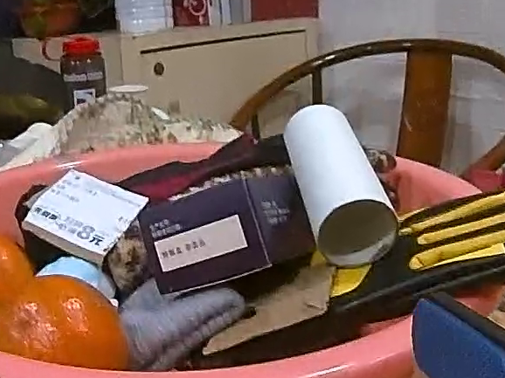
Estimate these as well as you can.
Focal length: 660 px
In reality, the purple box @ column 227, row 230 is 43 millimetres wide.
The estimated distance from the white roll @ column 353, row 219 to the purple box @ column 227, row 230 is 58 millimetres.
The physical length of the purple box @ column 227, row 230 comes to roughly 78 millimetres.
